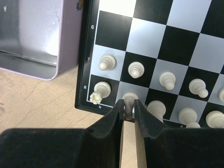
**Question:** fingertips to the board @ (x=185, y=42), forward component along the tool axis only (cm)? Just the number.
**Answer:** 3.9

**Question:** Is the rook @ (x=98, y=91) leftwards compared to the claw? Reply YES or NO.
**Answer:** YES

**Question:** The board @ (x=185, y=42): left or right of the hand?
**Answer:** right

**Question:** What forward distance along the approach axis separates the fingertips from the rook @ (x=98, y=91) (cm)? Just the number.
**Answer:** 0.5

